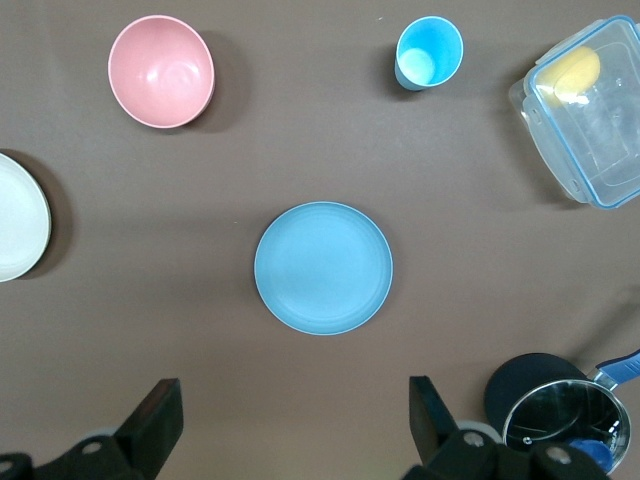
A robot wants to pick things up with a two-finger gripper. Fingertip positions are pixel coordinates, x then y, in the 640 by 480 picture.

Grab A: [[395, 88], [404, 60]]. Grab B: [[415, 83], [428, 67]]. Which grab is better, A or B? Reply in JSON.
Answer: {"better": "A", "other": "finger_hits_object"}

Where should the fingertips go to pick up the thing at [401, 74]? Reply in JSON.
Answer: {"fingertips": [[398, 89], [412, 73]]}

